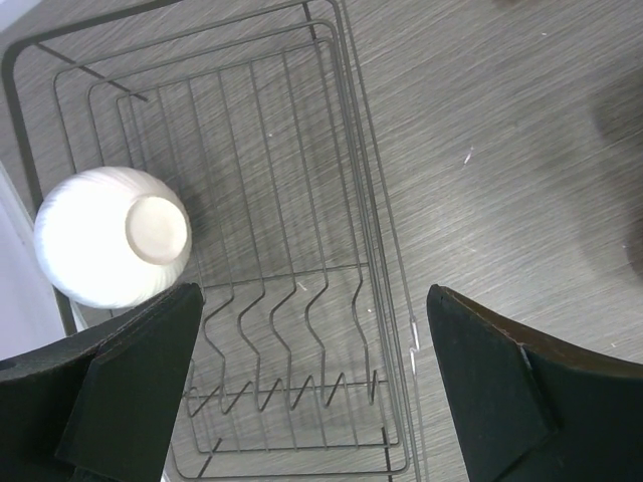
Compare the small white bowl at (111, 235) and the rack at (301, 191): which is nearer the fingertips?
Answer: small white bowl
